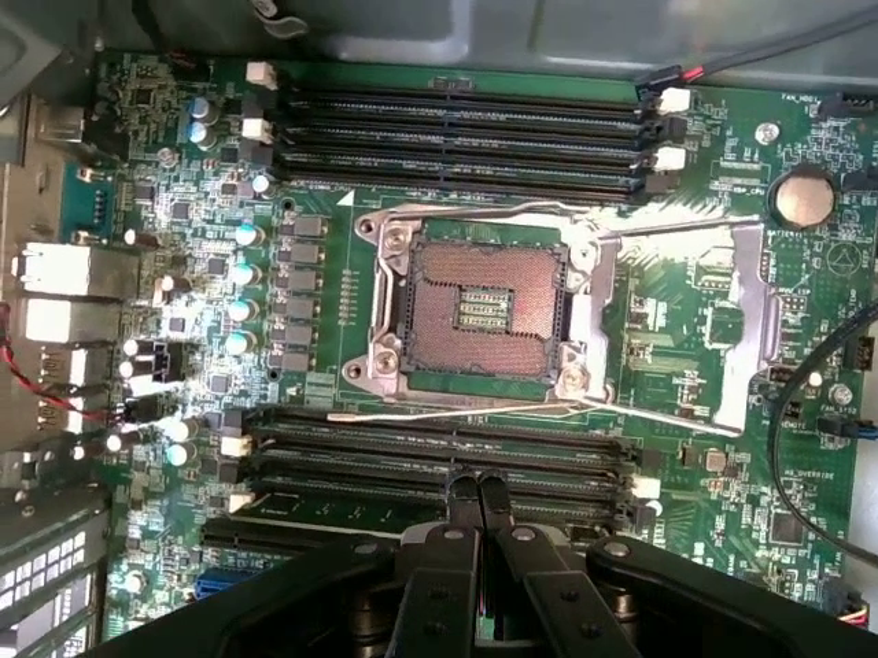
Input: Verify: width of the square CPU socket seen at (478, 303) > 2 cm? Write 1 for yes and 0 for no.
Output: 1
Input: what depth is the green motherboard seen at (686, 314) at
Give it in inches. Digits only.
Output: 7.9
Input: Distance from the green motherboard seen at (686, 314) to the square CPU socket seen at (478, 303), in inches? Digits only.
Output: 3.1
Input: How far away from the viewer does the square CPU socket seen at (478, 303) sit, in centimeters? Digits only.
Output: 20.5
